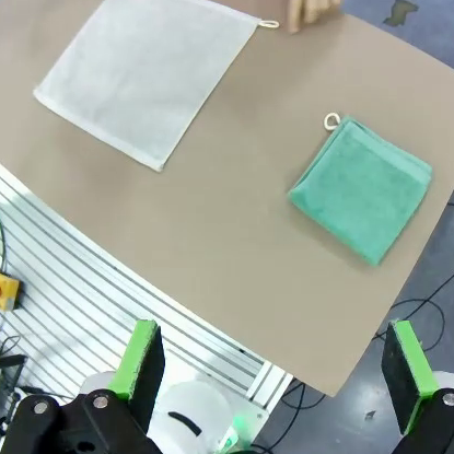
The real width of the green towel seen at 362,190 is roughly 173 mm.
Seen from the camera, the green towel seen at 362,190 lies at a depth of 592 mm.
